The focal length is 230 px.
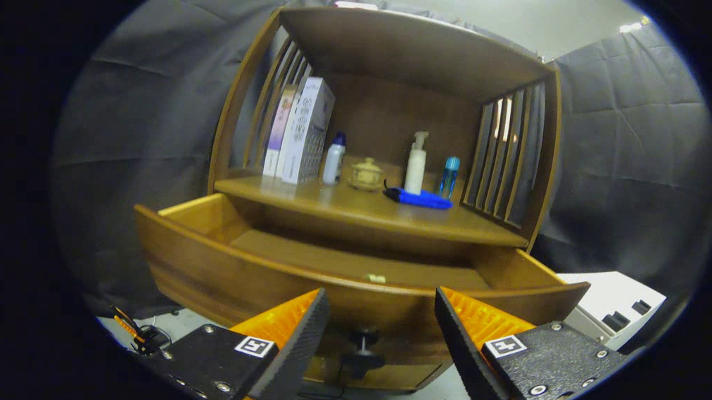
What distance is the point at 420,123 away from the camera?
0.61 m

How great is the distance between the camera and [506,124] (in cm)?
45.1

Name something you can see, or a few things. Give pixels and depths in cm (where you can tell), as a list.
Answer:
- white bottle (333, 159): 50.4 cm
- countertop (376, 214): 33.4 cm
- white box (611, 308)
- pump bottle (416, 164): 55.0 cm
- small blue bottle (448, 177): 54.9 cm
- lidded jar (367, 173): 52.3 cm

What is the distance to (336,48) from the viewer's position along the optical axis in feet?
1.41

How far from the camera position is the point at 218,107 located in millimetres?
773

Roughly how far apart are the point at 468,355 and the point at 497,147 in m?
0.55

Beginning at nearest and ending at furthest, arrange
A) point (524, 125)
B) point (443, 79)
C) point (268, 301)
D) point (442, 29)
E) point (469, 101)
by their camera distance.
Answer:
point (268, 301) → point (442, 29) → point (524, 125) → point (443, 79) → point (469, 101)

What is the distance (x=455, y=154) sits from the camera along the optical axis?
0.63 m

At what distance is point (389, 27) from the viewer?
30.5 cm

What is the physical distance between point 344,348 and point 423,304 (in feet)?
0.29

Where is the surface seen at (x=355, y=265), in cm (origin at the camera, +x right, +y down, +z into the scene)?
(-0.2, 12.9, 38.4)

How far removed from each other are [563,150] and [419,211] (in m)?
1.08

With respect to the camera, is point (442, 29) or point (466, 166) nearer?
point (442, 29)

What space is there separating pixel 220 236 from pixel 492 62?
2.055ft

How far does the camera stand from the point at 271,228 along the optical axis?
0.47m

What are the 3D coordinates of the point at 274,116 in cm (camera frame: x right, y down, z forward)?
(-18.5, -20.8, 45.5)

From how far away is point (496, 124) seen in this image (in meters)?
0.50

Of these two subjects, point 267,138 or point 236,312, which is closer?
point 236,312
